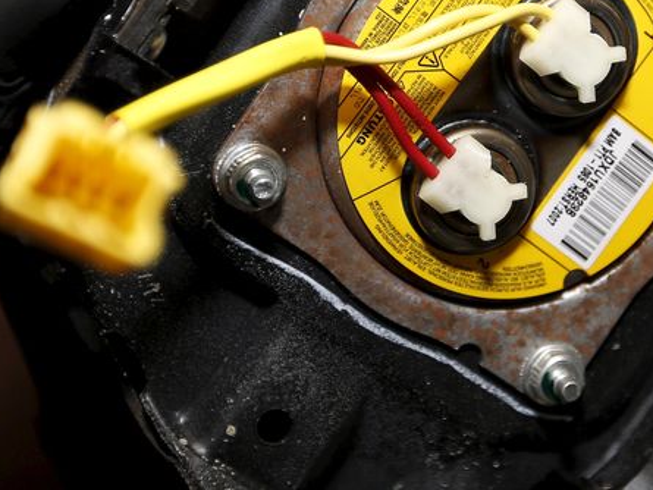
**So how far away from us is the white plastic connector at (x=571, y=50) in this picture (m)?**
Around 0.325 m.

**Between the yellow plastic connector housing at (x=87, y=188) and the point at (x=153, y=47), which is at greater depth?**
It would be the point at (x=153, y=47).

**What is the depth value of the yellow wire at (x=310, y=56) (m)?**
I'd estimate 0.293 m.

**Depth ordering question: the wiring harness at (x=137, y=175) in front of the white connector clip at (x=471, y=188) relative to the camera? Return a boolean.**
true

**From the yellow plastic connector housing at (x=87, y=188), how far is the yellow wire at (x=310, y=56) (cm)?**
Just about 5.0 cm.

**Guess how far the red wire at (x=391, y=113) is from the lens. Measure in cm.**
Approximately 32.0 cm.

